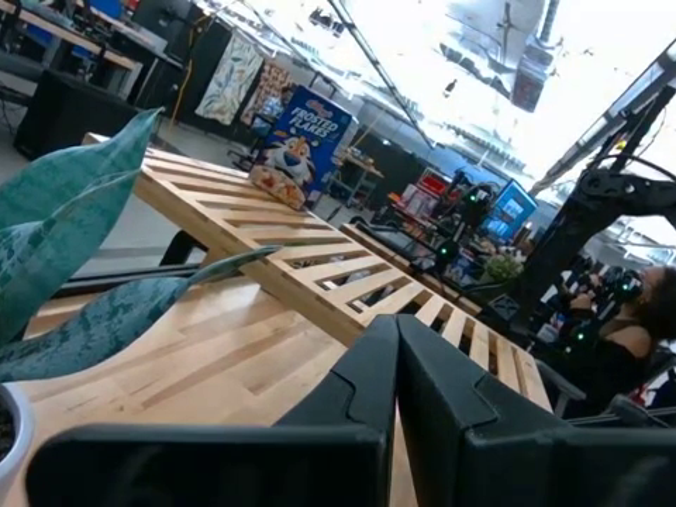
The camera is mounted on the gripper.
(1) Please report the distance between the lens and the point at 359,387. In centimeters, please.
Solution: 6.8 cm
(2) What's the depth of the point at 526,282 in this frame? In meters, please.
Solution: 0.708 m
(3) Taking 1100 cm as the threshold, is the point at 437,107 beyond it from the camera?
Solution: nope
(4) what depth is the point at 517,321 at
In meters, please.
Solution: 0.694 m
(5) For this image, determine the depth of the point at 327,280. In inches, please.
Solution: 13.2 in
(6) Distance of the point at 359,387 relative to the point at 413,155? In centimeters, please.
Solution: 503.3 cm
